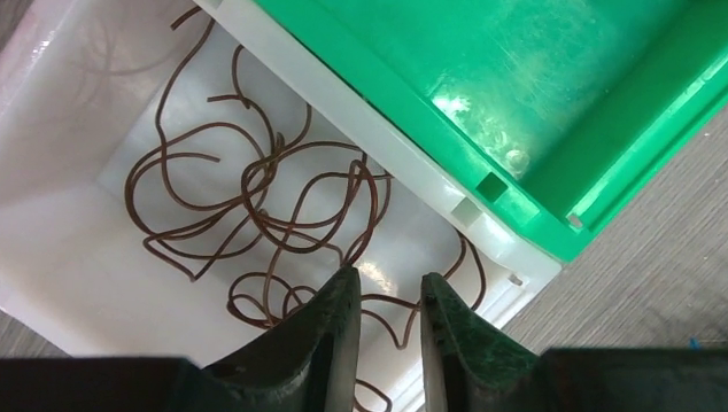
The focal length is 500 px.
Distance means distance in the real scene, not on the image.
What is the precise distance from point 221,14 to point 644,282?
20.6cm

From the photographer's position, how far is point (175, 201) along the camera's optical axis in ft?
0.746

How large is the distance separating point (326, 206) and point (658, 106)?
13.3 centimetres

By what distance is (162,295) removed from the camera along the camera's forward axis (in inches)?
7.70

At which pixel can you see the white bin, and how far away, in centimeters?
[12, 206], 17.2 centimeters

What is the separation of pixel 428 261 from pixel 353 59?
0.114 metres

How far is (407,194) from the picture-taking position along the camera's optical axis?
0.215 meters

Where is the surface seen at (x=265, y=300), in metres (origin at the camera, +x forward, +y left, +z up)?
(0.233, 0.045, -0.044)

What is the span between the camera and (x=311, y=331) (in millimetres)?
96

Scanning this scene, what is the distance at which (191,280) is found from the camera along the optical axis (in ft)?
0.725

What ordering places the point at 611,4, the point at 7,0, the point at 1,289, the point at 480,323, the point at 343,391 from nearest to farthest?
the point at 480,323 < the point at 343,391 < the point at 1,289 < the point at 611,4 < the point at 7,0

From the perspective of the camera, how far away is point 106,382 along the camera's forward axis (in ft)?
0.113

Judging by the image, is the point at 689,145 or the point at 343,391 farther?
the point at 689,145

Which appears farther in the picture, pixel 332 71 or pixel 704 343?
pixel 704 343

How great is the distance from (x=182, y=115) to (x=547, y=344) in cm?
19.4

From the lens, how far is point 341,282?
0.130m

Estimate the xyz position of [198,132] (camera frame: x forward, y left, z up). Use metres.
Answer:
(0.215, 0.070, 0.031)

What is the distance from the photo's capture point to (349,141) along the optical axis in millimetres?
212
